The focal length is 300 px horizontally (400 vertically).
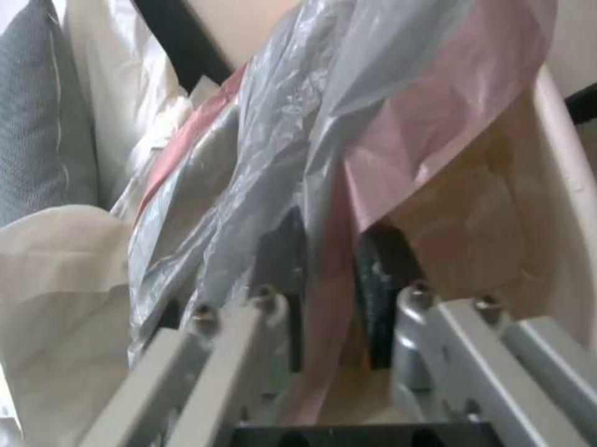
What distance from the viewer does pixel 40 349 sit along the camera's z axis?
0.323 meters

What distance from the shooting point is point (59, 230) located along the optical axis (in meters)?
0.364

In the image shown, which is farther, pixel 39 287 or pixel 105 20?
pixel 105 20

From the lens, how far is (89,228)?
1.276ft

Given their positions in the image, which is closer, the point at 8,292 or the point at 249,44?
the point at 8,292

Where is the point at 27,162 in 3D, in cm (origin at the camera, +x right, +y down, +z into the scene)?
(-47.1, -7.9, 51.5)

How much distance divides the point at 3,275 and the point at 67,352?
87 millimetres

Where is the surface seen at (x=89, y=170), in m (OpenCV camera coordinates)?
(-0.417, -0.080, 0.591)

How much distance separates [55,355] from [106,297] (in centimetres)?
6.7

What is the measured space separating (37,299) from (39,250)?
4.4 cm

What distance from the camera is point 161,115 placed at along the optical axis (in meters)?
0.605

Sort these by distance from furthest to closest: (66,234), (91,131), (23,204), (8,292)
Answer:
(91,131) → (23,204) → (66,234) → (8,292)

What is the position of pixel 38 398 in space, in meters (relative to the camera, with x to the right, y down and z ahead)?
(-0.271, 0.136, 0.309)

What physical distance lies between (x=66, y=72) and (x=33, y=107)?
74 mm

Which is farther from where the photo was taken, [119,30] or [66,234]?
[119,30]

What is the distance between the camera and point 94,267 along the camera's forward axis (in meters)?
0.371

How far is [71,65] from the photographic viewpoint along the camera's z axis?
0.564 m

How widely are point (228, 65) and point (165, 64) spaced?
0.174m

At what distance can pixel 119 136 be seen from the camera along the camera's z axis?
0.617 metres

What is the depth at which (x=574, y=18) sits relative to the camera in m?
0.503

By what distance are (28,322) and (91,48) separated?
17.44 inches

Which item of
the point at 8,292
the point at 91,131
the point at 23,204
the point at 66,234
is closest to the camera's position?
the point at 8,292

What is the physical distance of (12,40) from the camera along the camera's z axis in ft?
1.708
